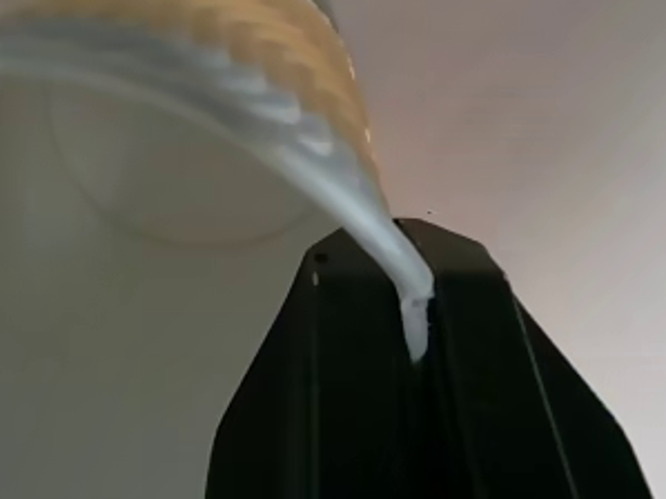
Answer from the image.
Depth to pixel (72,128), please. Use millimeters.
149 millimeters

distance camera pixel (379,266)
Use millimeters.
75 millimeters

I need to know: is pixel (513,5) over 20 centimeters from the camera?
no

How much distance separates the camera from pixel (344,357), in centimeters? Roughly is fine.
7 centimeters

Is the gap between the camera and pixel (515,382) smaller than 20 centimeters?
yes

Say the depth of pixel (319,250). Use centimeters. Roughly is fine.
8 centimeters

